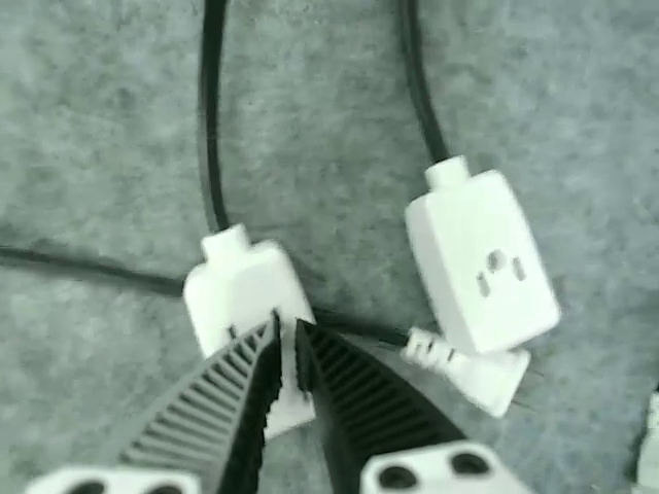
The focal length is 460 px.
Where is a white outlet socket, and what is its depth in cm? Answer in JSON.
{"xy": [245, 296], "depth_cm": 12.7}
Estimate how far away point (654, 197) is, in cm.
16.8
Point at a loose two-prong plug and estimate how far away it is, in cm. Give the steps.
Location: (473, 368)
Endpoints: (411, 336), (517, 386)
Apparent size = √((517 − 411)² + (386 − 336)²) = 117 px
Actual size ≈ 3.8 cm
Depth = focal length × actual size / apparent size = 460 × 3.8 / 117 = 14.9 cm
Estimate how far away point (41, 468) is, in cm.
13.3
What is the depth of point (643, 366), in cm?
17.6
